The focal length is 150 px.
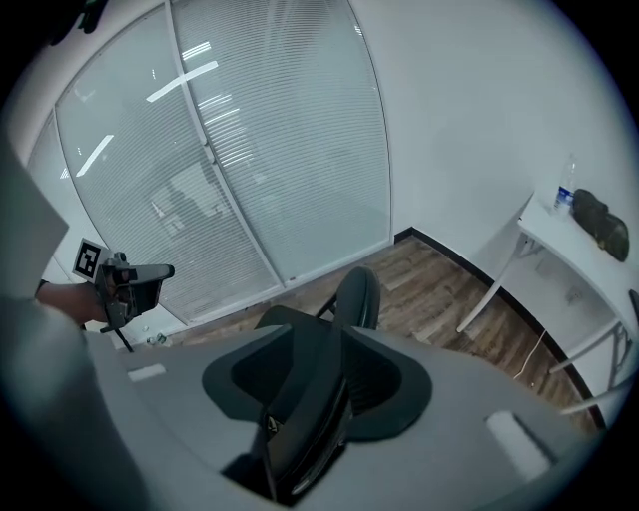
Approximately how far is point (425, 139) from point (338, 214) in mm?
804

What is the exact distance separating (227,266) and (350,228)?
3.309 ft

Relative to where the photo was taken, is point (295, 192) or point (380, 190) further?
point (380, 190)

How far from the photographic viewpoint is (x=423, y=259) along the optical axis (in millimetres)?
1166

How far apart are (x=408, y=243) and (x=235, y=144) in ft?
5.334

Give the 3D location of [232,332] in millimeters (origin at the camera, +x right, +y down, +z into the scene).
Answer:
(-707, 669, 1081)

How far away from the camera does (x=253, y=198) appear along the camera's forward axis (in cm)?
84.8

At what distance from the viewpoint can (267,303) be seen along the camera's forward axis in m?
1.243

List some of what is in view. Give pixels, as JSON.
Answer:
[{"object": "backrest", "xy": [358, 294]}]

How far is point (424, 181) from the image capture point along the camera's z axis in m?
0.960

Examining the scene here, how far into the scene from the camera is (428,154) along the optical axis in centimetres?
76.9

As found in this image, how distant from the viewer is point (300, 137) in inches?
29.32

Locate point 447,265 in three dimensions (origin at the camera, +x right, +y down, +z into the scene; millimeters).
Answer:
(1114, 109, 1041)

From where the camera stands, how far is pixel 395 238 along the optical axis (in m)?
1.406

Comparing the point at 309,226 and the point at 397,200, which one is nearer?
the point at 309,226

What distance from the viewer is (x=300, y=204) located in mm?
964

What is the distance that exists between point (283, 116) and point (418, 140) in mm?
877
